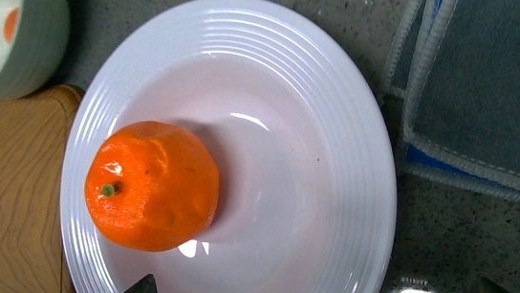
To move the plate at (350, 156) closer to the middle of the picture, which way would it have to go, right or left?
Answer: left
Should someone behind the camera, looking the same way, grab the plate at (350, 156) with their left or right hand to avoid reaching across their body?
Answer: right
